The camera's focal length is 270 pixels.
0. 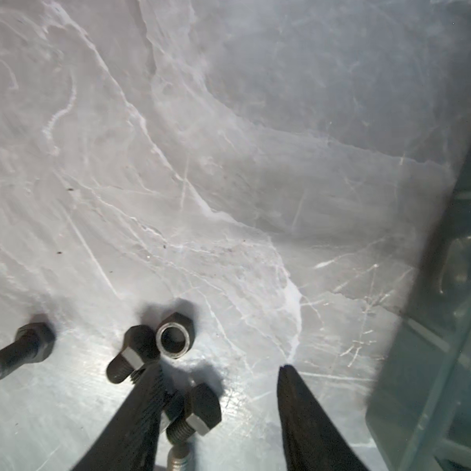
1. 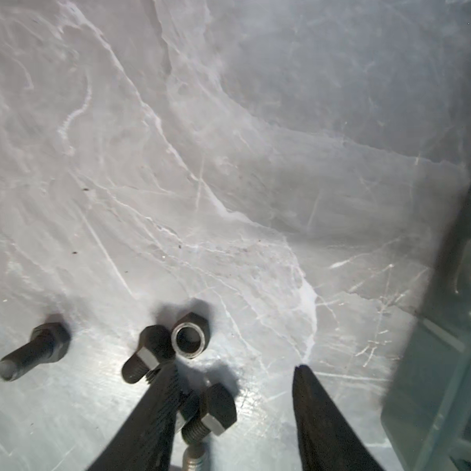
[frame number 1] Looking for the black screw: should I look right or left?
left
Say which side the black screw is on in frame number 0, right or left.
left
